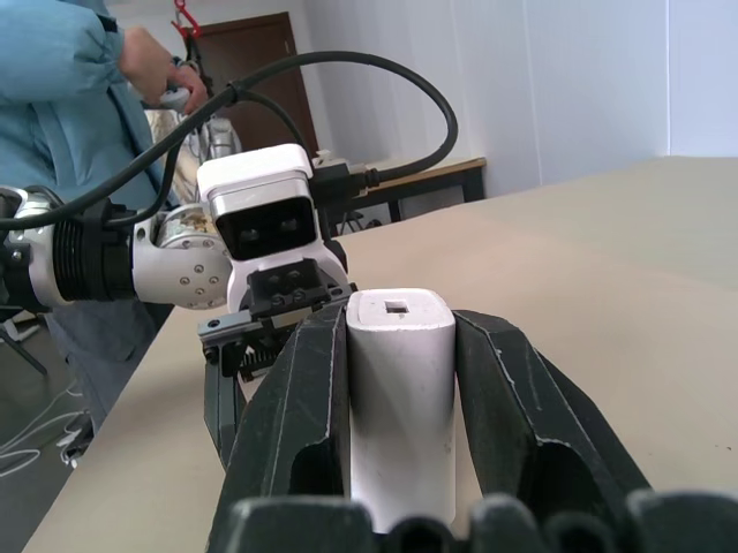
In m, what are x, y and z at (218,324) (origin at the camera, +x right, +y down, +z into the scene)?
(-0.066, 0.022, 0.209)

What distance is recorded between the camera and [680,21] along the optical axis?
27.05 inches

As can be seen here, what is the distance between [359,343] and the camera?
88mm

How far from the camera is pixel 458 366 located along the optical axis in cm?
9.1

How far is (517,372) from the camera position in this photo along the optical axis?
0.068 meters

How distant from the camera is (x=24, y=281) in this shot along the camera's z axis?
0.250m

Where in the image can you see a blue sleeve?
(58, 52)

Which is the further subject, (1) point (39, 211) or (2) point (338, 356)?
(1) point (39, 211)

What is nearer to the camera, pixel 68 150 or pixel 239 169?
pixel 239 169

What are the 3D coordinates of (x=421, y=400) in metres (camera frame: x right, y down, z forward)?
(0.012, 0.025, 0.091)

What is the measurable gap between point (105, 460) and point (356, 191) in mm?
205

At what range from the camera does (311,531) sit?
0.048m

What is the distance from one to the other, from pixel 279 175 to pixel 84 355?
2.663ft

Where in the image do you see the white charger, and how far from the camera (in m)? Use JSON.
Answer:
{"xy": [400, 386], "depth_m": 0.089}

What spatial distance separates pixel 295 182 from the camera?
19.2cm

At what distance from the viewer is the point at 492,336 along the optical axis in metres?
0.075

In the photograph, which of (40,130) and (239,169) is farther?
(40,130)

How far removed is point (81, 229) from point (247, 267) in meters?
0.112
